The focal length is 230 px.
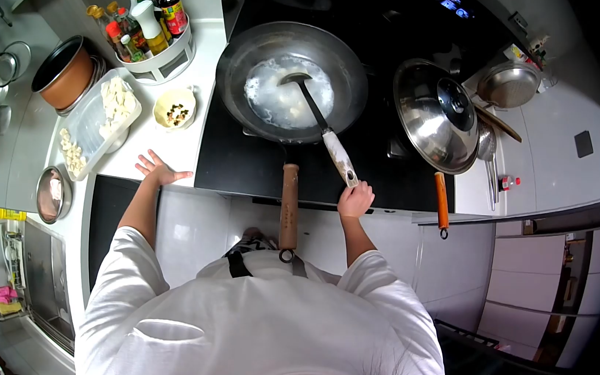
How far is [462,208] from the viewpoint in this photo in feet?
2.375

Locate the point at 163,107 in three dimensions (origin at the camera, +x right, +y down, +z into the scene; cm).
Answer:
(-40.3, -23.6, 55.3)

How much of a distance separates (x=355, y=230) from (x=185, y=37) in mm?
722

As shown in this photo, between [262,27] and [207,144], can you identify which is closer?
[262,27]

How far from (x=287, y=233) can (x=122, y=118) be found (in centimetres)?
51.0

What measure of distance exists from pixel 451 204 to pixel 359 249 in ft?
1.631

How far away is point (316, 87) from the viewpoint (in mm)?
548

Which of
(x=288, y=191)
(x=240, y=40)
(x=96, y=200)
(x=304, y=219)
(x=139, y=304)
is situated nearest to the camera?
(x=139, y=304)

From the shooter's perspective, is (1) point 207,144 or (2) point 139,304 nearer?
(2) point 139,304

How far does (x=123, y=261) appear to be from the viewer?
227 mm

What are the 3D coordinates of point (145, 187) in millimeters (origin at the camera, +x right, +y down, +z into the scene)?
(-337, 3, 412)

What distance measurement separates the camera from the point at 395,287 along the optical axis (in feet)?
1.049

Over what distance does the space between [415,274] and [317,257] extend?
0.799 m

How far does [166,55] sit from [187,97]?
0.152m

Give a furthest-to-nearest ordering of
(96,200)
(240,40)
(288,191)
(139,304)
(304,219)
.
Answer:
(304,219) > (96,200) > (240,40) > (288,191) > (139,304)

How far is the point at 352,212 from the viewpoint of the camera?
0.599 m

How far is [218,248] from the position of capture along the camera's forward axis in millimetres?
1253

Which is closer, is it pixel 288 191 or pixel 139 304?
pixel 139 304

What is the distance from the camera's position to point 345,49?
511 millimetres

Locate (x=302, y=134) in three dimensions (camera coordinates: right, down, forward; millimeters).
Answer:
(5, -113, 478)

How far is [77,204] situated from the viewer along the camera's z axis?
18.23 inches

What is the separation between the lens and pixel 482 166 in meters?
0.776

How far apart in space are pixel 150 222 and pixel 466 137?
2.762 ft
